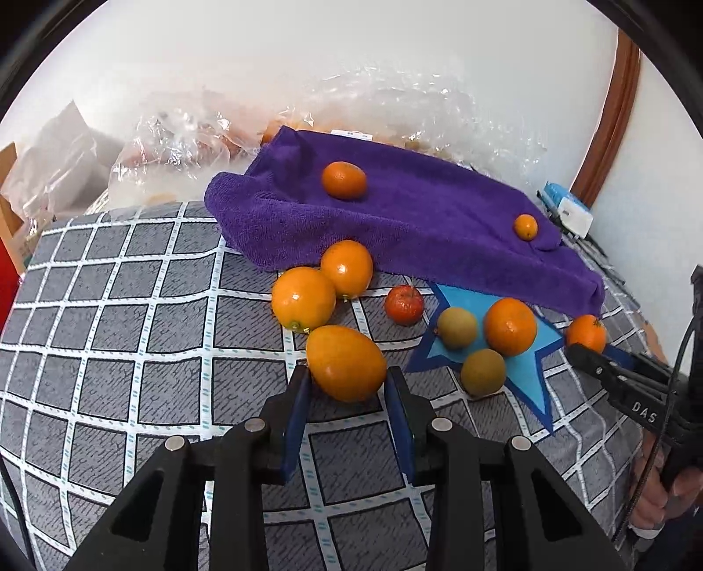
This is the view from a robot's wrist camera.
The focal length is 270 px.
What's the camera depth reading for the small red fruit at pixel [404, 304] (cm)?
I'd estimate 14.6 centimeters.
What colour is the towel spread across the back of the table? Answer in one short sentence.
The towel is purple.
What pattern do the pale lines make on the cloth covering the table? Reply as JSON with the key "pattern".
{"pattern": "grid"}
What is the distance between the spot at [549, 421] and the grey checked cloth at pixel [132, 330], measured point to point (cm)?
I get 26.1 centimeters.
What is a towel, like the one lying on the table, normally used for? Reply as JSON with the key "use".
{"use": "drying things"}
